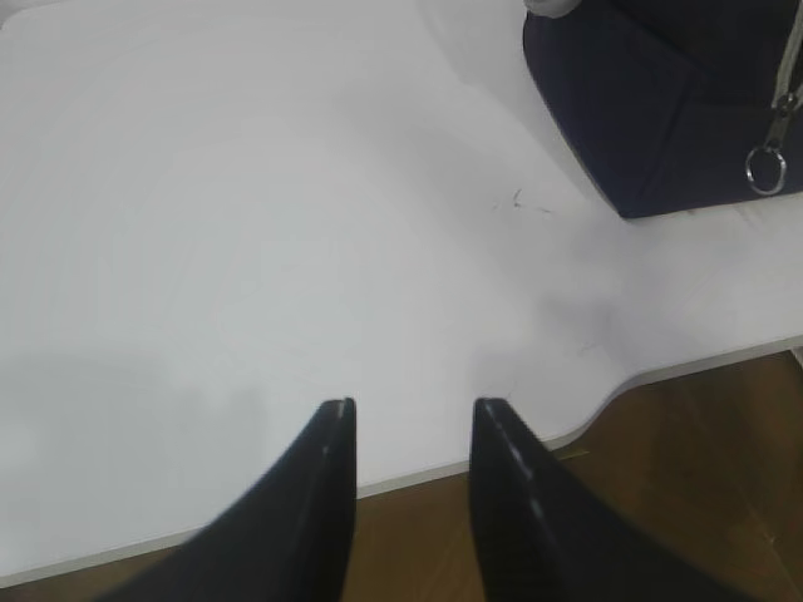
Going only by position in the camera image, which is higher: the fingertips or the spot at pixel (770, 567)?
the fingertips
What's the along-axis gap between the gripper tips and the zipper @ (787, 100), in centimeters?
about 24.9 cm
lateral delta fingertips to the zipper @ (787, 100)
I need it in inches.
8.0 in right
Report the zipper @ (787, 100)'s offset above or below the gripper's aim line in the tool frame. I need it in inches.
1.7 in up
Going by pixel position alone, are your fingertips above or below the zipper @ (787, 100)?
below
